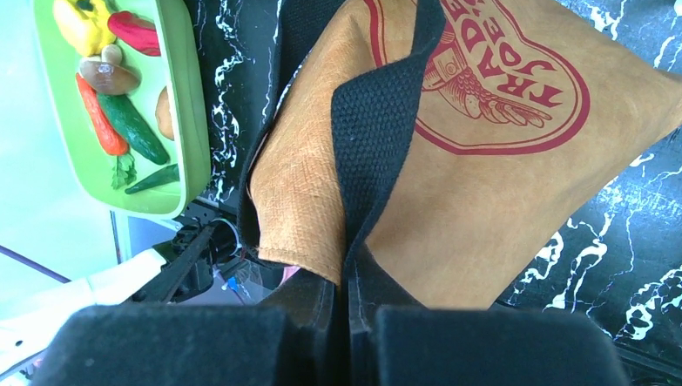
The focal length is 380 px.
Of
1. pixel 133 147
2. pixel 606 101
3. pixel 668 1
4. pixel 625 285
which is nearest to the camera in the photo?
pixel 606 101

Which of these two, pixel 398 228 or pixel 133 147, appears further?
pixel 133 147

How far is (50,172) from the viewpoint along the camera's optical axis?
65.9 cm

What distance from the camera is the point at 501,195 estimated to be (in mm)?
176

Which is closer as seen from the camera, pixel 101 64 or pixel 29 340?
pixel 29 340

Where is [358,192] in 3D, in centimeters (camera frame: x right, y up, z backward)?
(0.5, 0.0, -11.3)

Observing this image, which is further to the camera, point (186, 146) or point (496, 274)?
point (186, 146)

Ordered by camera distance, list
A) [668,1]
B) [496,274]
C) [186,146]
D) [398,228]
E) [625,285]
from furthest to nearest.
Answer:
[186,146]
[625,285]
[668,1]
[496,274]
[398,228]

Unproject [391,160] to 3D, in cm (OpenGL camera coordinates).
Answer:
(1.5, 1.0, -11.3)

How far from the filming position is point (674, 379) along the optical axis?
1.292ft

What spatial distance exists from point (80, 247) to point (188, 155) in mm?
392

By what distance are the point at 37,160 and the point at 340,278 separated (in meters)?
0.743

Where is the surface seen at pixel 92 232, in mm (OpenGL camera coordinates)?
(-497, -78, -759)

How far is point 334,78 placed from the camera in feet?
0.454

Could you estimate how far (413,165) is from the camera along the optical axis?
0.166m

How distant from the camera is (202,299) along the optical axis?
714 millimetres

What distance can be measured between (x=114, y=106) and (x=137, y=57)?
0.089 m

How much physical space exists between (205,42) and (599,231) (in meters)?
0.555

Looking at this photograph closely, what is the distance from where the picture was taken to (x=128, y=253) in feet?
2.625

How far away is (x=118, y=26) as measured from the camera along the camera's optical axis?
547 mm

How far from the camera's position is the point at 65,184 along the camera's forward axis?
68.5 cm

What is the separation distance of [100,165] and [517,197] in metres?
0.719

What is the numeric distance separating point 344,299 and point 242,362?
0.062 m
